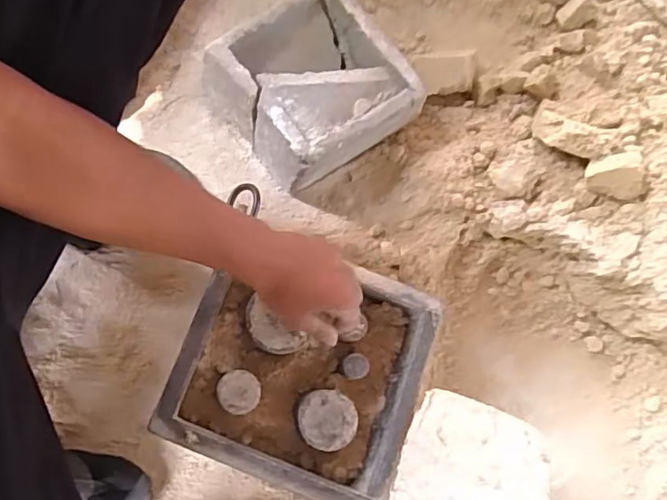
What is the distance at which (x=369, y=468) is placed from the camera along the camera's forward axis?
0.576m

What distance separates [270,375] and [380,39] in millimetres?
432

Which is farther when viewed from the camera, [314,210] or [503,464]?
[314,210]

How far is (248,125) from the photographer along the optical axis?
71.4cm

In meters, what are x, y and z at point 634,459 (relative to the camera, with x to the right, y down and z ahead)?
(0.357, 0.257, 0.756)

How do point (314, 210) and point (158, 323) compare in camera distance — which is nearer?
point (158, 323)

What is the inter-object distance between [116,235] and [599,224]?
58.8 centimetres

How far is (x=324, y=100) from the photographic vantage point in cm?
70.1

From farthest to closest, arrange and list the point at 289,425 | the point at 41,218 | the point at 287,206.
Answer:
the point at 287,206, the point at 289,425, the point at 41,218

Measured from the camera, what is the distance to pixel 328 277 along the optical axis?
48.3 cm

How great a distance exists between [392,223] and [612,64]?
34.7 centimetres

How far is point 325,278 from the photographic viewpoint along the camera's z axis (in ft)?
1.581

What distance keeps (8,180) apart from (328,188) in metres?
0.499

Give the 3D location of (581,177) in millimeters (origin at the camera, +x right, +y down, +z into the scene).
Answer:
(293, -87, 752)

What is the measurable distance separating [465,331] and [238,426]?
1.060ft

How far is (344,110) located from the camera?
0.713 metres

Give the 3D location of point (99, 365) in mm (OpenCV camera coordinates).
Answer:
(-286, 142, 646)

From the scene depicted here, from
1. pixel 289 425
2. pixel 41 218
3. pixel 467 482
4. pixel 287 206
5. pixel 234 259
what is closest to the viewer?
pixel 41 218

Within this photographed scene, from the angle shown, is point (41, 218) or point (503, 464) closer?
point (41, 218)

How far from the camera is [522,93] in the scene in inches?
32.59

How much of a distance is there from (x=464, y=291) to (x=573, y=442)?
218mm

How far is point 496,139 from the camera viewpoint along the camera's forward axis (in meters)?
0.788

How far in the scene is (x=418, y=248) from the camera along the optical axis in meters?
0.737
